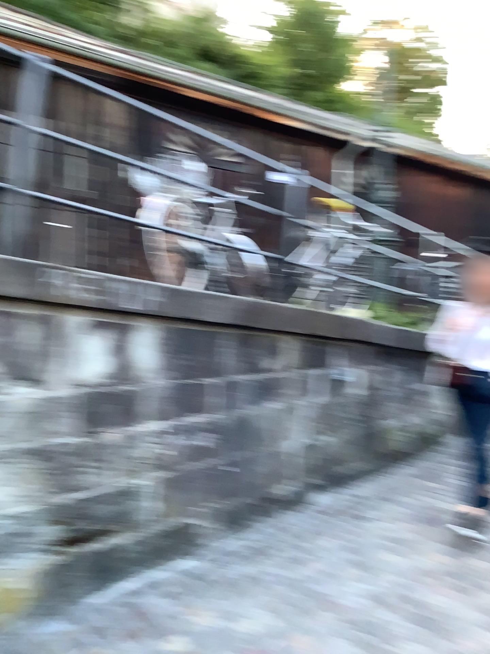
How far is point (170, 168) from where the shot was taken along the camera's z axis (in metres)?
3.56

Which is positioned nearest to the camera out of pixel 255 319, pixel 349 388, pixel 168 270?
pixel 255 319

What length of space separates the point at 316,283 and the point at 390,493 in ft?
5.69

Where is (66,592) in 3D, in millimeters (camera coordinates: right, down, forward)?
(-840, 1288, 2564)

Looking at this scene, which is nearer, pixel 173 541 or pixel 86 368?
pixel 86 368

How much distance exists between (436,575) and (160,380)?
5.84 ft

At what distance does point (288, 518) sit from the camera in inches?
141

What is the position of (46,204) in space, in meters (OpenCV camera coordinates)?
(-0.97, -0.57, 2.67)

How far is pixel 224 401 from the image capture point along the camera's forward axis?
3.30m

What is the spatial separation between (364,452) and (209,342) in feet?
6.39

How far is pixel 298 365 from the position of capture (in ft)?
12.5

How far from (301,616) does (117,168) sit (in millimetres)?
2387

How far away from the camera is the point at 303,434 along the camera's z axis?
388cm

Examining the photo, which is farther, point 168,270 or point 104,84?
point 168,270

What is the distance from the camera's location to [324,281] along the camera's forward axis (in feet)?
15.2

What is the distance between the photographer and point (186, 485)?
3.09 metres

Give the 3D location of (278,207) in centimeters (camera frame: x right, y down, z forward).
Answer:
(24, -79, 381)

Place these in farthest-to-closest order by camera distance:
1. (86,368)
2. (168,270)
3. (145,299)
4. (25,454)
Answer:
(168,270), (145,299), (86,368), (25,454)

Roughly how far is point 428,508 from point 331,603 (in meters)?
1.39

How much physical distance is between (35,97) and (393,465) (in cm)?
369

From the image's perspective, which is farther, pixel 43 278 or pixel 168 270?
pixel 168 270

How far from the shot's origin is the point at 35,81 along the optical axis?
2521mm

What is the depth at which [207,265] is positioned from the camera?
4.12 metres
